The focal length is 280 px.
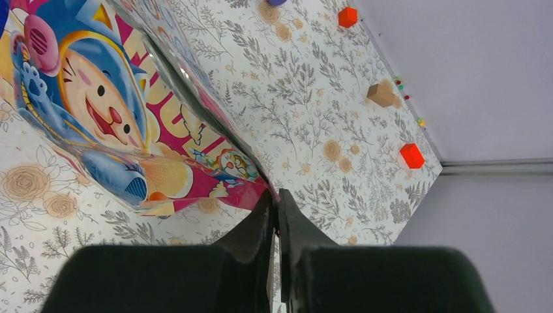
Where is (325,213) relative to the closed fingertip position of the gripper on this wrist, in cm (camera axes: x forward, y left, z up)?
(35.4, -8.3, -7.8)

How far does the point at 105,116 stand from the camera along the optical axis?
16.8 centimetres

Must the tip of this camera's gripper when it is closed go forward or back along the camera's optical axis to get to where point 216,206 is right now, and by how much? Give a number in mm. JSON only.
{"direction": "forward", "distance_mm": 263}

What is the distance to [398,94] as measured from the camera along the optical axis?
24.09 inches

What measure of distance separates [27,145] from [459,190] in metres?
0.760

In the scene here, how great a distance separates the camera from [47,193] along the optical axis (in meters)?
0.319

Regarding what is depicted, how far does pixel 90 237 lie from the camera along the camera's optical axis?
33.6cm

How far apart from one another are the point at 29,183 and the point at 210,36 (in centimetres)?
29.5

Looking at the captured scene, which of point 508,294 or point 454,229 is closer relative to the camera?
point 508,294

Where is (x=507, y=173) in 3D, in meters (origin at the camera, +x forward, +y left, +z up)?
(0.577, -0.471, -0.029)

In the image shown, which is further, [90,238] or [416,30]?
[416,30]

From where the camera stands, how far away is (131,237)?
35.7 centimetres

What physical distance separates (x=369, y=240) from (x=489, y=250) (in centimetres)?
20.0

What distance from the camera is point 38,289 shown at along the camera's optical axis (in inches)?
12.23

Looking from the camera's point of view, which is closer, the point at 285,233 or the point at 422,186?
the point at 285,233

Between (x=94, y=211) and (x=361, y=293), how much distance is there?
0.391 metres

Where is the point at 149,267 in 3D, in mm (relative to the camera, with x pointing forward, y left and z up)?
(32, 15, -12)

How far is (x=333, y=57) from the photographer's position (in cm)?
53.1

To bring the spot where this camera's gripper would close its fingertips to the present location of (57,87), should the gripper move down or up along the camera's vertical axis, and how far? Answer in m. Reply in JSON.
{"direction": "up", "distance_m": 0.063}

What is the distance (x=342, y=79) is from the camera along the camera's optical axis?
53.8 centimetres

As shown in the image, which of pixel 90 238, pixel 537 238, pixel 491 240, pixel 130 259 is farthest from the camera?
pixel 491 240

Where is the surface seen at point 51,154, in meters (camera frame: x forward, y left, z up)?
(0.323, 0.263, 0.006)

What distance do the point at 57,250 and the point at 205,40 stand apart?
330 mm

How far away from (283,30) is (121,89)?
388 millimetres

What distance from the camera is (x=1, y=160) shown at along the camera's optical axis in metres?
0.302

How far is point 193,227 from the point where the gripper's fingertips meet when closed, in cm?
28.3

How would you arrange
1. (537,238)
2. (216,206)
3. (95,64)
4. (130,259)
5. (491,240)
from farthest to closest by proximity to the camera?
(491,240) → (537,238) → (216,206) → (95,64) → (130,259)
